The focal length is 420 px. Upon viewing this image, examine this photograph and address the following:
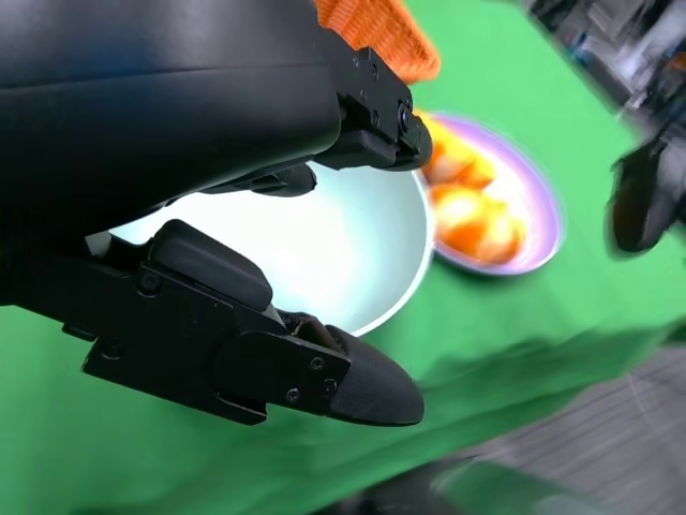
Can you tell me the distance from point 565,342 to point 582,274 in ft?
0.306

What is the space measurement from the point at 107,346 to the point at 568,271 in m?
0.458

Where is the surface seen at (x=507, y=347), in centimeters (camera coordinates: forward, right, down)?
(36.6, 13.7, 7.7)

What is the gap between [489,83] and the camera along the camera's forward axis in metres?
0.578

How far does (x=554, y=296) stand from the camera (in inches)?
16.36

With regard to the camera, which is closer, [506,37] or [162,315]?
[162,315]

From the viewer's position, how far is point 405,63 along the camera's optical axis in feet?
1.303

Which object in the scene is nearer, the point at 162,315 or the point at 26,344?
the point at 162,315

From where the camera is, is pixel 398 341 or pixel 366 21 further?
pixel 366 21

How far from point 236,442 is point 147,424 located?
54mm

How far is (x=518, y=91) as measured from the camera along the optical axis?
59.4 centimetres

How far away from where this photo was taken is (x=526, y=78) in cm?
62.1

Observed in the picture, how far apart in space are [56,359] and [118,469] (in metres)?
0.076

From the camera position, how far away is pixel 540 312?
0.399 m

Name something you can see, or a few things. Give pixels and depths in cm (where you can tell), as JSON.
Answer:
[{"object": "plate", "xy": [537, 205], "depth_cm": 44.9}, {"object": "bowl", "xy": [322, 241]}]

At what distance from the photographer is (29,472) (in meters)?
0.223

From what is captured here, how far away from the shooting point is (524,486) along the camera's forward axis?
1.311 ft

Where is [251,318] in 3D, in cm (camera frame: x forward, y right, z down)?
(8.1, -1.9, 1.1)
